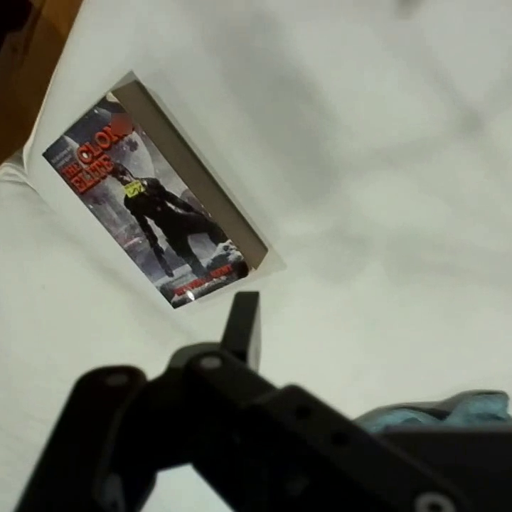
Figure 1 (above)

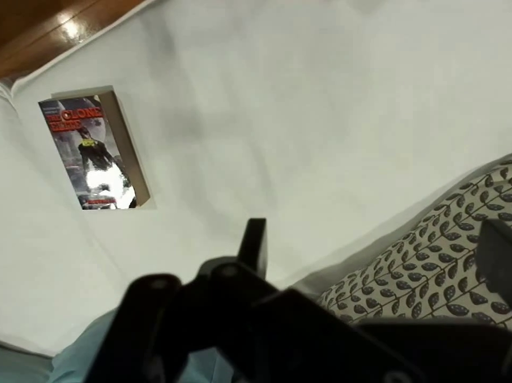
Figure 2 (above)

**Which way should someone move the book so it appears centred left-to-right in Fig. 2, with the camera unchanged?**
Right

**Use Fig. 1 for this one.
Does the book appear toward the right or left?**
Left

